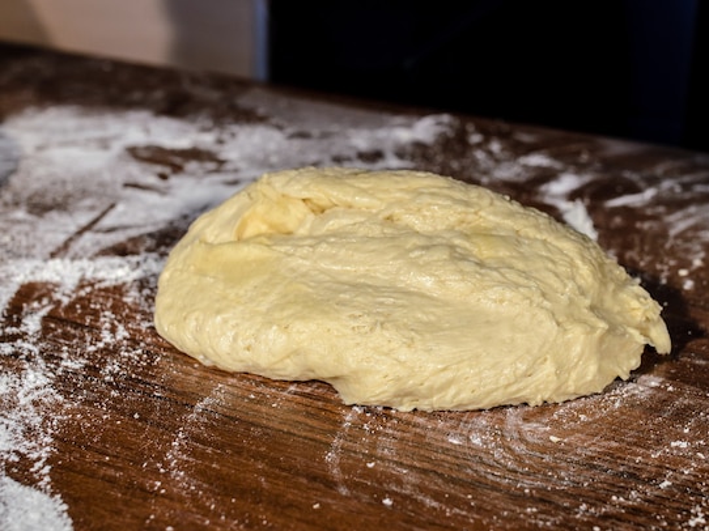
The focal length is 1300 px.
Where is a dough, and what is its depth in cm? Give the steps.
Location: (402, 294)
Edges: (166, 263), (665, 326)
Apparent size = sqrt((665 - 166)^2 + (326 - 263)^2) = 503 px
Real size: about 24.0 cm
Distance = focal length * real size / apparent size = 1300 * 24.0 / 503 = 62.0 cm
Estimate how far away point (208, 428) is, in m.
0.59
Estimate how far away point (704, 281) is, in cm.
72.1
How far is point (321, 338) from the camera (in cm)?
59.9
